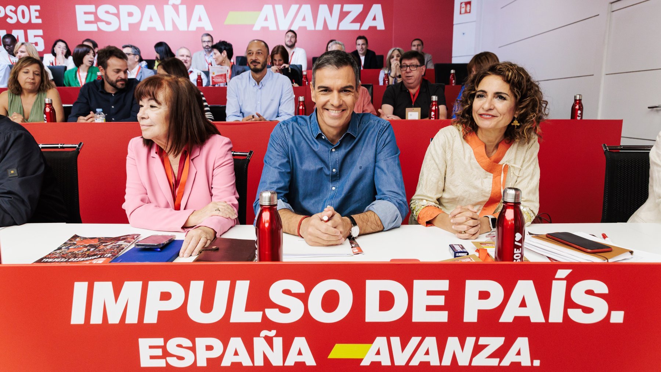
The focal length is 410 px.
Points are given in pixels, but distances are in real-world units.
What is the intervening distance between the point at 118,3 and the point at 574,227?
1000 cm

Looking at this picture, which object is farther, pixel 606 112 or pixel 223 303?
pixel 606 112

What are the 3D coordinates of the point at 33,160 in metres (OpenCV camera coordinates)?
(-1.14, -0.10, 1.57)

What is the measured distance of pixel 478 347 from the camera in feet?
2.39

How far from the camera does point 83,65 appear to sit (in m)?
6.45

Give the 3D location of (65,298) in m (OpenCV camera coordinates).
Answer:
(-0.45, 0.19, 0.70)

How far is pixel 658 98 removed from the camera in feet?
11.2

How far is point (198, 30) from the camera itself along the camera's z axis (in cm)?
899

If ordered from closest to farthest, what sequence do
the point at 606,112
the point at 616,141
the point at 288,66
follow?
1. the point at 616,141
2. the point at 606,112
3. the point at 288,66

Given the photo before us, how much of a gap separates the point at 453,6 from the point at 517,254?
30.6 ft

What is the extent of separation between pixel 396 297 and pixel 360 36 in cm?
808

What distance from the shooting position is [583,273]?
27.6 inches

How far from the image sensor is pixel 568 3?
4758 millimetres

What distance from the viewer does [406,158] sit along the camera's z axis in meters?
2.74

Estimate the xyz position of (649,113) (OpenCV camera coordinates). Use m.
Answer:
(2.75, -0.62, 3.54)

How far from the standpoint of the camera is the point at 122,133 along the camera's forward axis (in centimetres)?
265

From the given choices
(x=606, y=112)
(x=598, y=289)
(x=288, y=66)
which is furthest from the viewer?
(x=288, y=66)

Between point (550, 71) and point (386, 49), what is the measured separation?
454cm

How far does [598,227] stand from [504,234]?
725 mm

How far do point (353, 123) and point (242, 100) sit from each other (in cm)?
265

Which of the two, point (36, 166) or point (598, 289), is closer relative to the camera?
point (598, 289)

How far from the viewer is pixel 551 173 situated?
2846 mm

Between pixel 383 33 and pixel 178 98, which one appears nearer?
pixel 178 98
